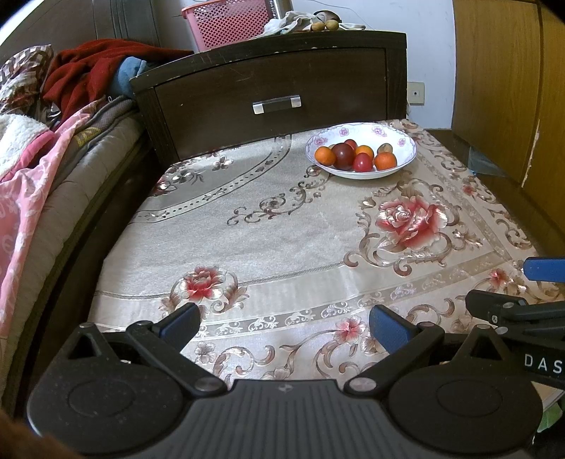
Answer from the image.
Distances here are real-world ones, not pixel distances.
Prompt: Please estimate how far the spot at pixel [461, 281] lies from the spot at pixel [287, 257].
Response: 0.198 m

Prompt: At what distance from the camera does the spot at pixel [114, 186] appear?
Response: 0.380 m

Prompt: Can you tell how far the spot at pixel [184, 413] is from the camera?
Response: 0.048 m

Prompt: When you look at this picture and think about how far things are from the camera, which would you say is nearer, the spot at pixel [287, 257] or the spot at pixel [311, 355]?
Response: the spot at pixel [311, 355]

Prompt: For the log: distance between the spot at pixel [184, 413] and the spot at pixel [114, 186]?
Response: 0.451 m

